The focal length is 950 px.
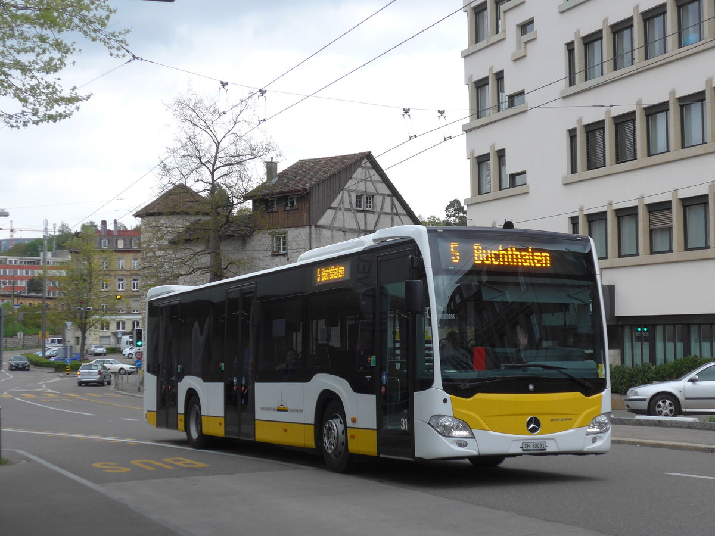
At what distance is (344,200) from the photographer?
201 ft

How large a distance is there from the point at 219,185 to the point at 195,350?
33.9 meters

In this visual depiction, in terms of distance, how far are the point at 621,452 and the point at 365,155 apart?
48.4 metres

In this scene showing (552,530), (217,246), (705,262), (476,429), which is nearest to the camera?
(552,530)

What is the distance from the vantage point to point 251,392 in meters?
15.8

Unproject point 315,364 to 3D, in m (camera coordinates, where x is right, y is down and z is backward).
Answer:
(-0.60, 1.39, -13.68)

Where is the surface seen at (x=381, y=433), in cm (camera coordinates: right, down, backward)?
(29, 206, -1183)

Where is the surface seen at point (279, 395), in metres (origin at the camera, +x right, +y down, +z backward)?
(-1.21, 1.97, -14.77)

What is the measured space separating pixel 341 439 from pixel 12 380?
6237cm

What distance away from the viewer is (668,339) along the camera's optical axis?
31.7 meters

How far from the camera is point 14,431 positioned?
80.2ft

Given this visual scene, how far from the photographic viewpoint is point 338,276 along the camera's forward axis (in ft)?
43.5

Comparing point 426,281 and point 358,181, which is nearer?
point 426,281

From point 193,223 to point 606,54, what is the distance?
2688cm

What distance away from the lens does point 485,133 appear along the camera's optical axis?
39156 mm

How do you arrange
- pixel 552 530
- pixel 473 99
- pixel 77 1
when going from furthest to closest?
pixel 473 99, pixel 77 1, pixel 552 530

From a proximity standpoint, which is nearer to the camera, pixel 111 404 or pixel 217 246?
pixel 111 404

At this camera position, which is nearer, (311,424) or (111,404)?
(311,424)

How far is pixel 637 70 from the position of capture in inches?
1244

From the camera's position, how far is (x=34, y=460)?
15523 mm

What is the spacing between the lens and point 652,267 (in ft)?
104

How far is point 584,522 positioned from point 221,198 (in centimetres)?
4453

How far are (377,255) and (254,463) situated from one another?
4631 mm
